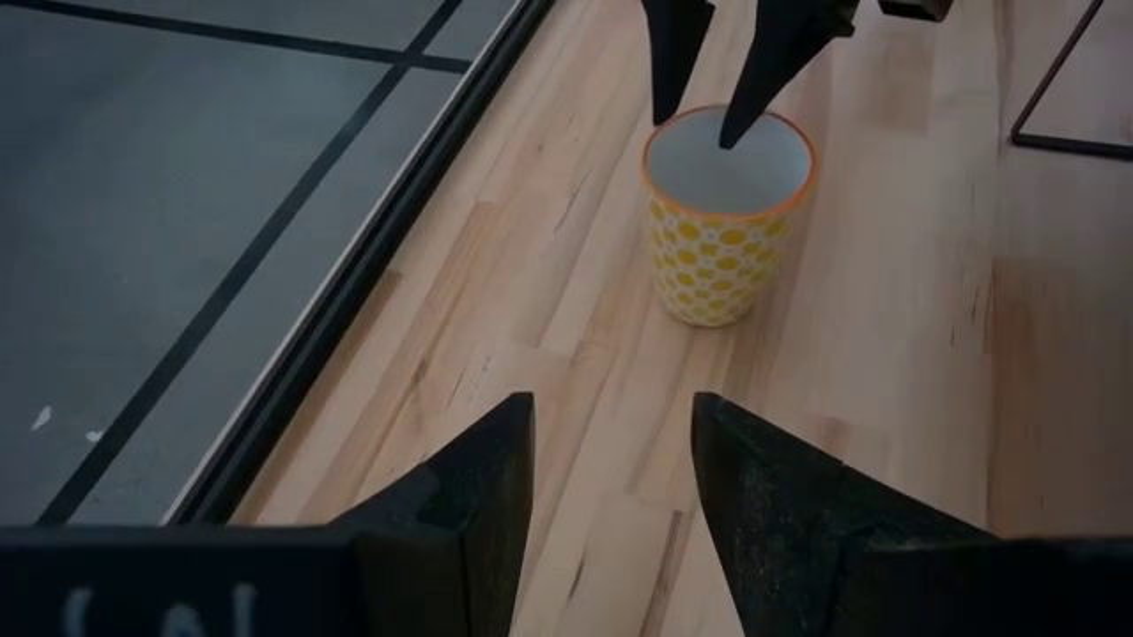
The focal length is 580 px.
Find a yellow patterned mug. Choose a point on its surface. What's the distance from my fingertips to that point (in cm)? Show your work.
Where the fingertips would meet: pixel (623, 424), depth ≈ 11.0 cm
Yellow patterned mug: pixel (726, 193), depth ≈ 30.6 cm
Ahead = object depth − fingertip depth = 30.6 − 11.0 = 19.6 cm
Right of the fingertips ≈ 7.3 cm
Down from the fingertips ≈ -8.9 cm
Total distance = √(ahead² + right² + down²) = √(19.6² + 7.3² + (-8.9)²) = 22.7 cm
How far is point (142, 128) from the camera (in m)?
1.972
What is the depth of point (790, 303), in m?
0.360
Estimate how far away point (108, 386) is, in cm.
142.2
